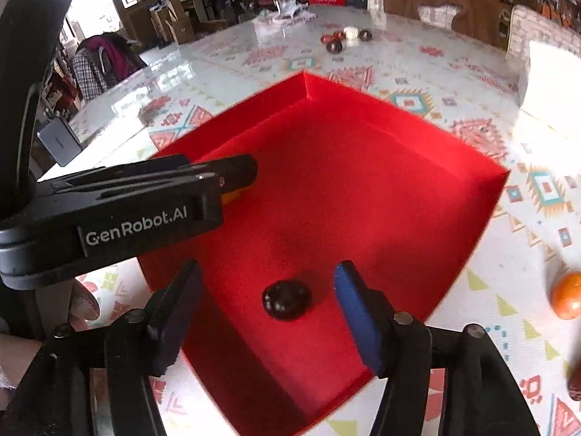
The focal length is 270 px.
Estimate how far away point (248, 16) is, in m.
2.888
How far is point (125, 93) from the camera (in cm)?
47.8
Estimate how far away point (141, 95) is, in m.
0.437
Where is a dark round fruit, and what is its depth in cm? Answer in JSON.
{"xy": [286, 299], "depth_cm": 12.8}
